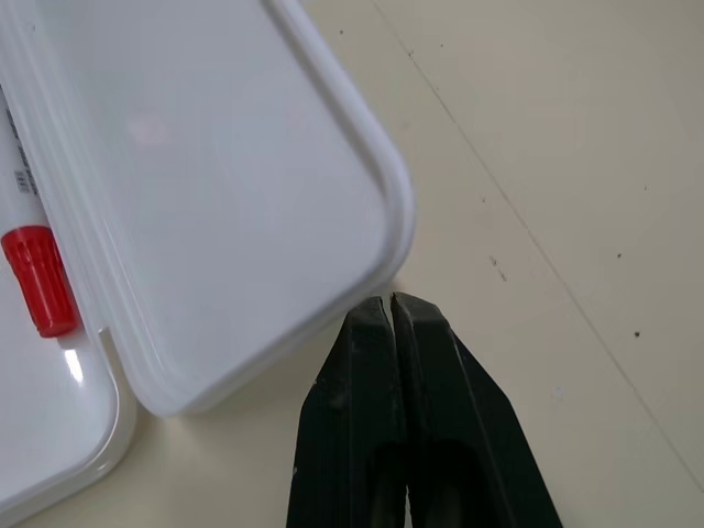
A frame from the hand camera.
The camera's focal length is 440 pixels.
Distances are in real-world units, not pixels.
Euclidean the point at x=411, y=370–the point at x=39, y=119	0.148 m
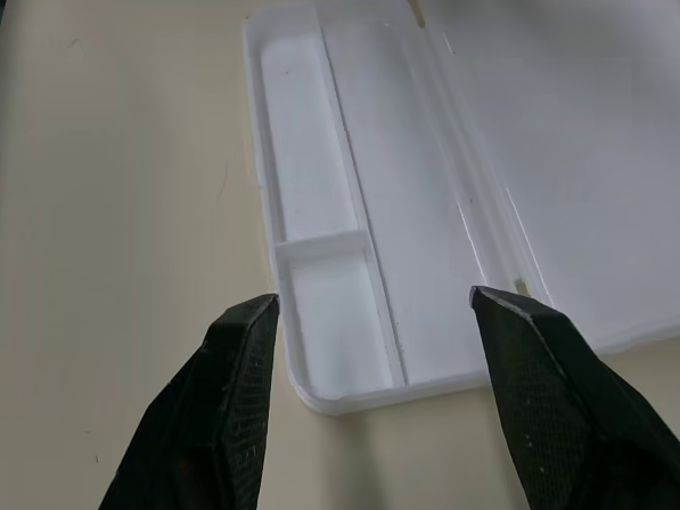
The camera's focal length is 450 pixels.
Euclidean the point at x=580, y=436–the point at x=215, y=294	0.141 m
